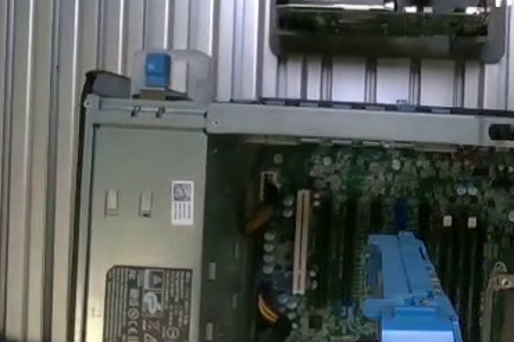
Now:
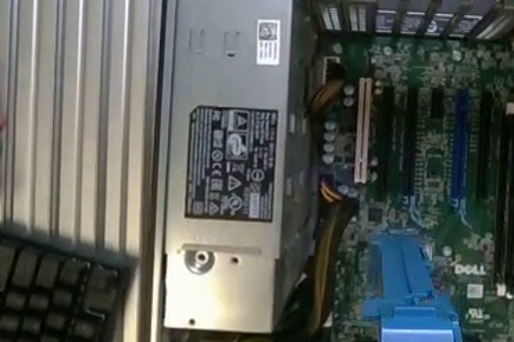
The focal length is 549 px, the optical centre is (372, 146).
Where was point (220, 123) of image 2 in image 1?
[135, 281]
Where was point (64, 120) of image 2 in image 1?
[11, 224]
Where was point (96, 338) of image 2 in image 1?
out of view
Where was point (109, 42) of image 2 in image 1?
[54, 147]
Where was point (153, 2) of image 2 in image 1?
hidden
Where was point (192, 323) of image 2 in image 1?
out of view
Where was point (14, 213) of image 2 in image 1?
out of view
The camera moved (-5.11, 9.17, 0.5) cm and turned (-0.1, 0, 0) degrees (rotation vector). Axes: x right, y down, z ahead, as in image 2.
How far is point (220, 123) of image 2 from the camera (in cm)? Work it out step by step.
Match in image 1: (135, 281)
Lens distortion: small
Without the rotation = (135, 281) rotated by (0.1, 0, 0) degrees = (135, 280)
Disparity in y = 280 - 123 = 157 px
Pixels from centre = 280 - 146 = 134 px
Depth = (focal length * move down - pixels from centre * move ahead) / disparity = (549 * 9.17 - 134 * 0.5) / 157 = (5034.33 - 67) / 157 = 4967.33 / 157 = 31.6 cm
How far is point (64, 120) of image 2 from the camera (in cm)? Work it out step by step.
Match in image 1: (11, 224)
Lens distortion: too large to triangulate
Estimated depth ≈ 47.9 cm
